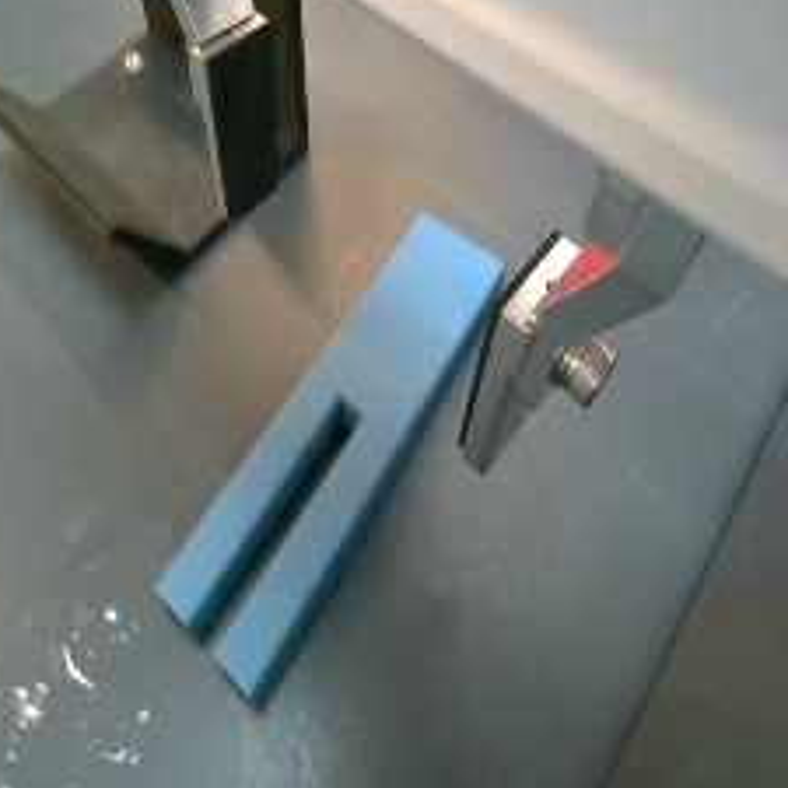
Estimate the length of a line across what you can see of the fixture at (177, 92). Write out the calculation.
Real span ≈ 11.0 cm
Edges: (53, 174), (299, 13)
Apparent span = √((299 - 53)² + (174 - 13)²) = 294 px
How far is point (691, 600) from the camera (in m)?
0.171
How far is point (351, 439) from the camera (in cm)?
18.3
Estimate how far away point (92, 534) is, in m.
0.189
